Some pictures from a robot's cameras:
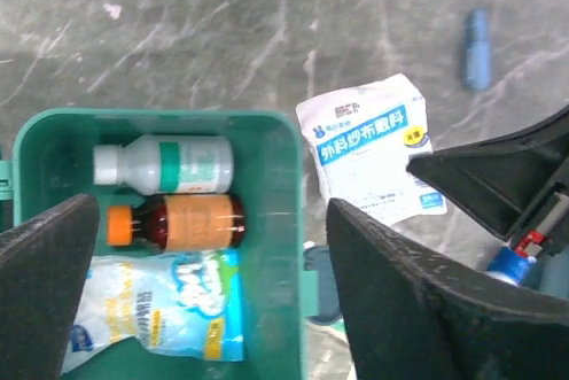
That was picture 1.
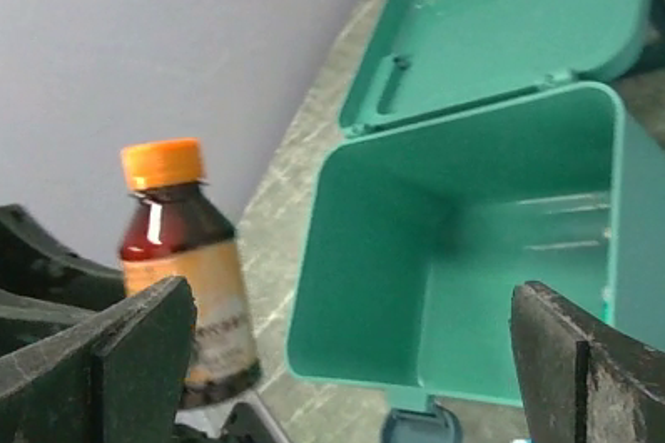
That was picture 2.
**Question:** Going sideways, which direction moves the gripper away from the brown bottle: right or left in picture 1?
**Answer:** right

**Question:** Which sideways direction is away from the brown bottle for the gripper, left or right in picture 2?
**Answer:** right

